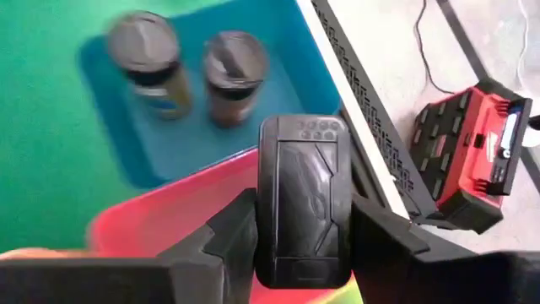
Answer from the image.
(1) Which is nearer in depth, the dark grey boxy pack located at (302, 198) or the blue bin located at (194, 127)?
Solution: dark grey boxy pack
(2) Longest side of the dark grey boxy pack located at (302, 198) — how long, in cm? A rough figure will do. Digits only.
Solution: 5
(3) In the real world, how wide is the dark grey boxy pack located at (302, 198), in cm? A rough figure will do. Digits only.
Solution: 3
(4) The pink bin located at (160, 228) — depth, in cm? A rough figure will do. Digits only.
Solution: 26
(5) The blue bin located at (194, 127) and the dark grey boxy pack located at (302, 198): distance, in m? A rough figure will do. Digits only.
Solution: 0.22
